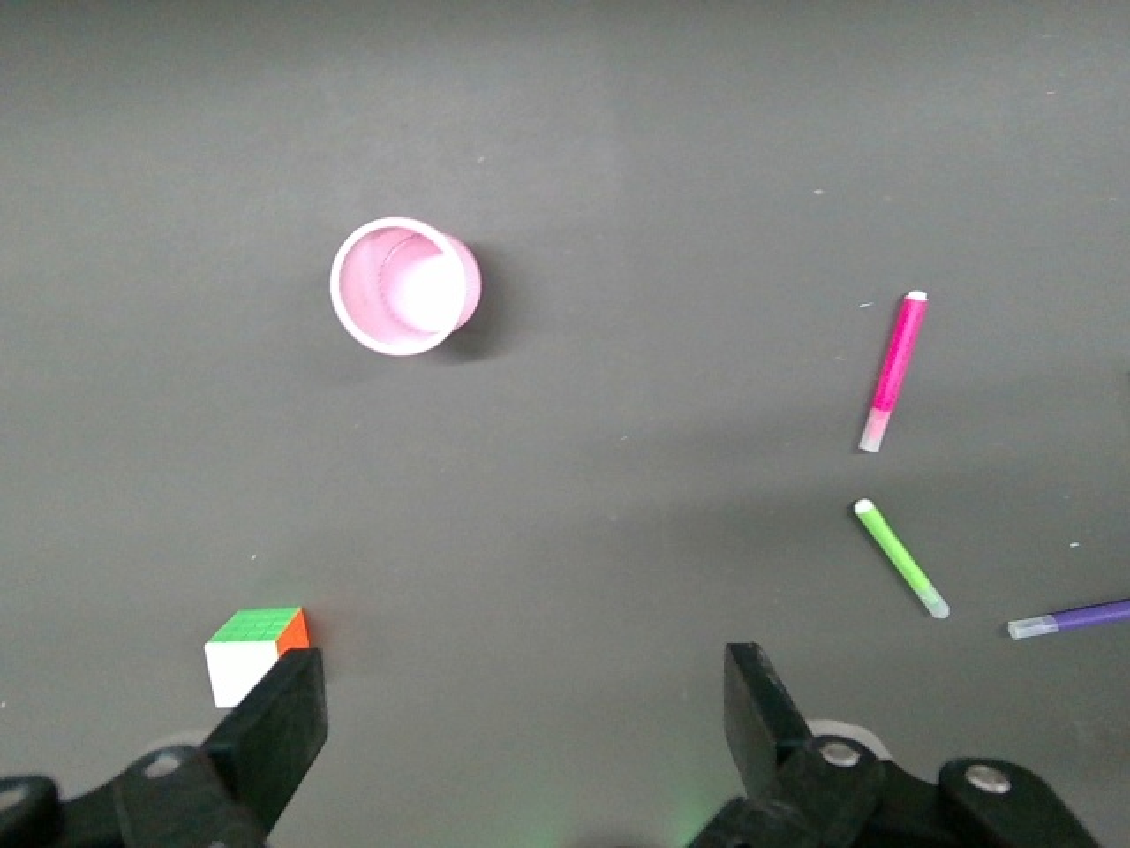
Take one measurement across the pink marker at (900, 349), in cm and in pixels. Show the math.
Physical span ≈ 13.6 cm
Edges: (869, 451), (919, 289)
Span in the image = √((919 − 869)² + (451 − 289)²) = 170 px
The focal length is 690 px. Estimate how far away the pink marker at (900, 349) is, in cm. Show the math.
Distance = focal length × physical span / span in the image = 690 × 13.6 / 170 = 55.2 cm
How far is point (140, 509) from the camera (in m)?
0.601
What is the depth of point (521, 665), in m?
0.626
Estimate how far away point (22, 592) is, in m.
0.621
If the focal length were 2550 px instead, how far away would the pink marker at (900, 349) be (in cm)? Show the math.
Distance = focal length × physical span / span in the image = 2550 × 13.6 / 170 = 204.0 cm
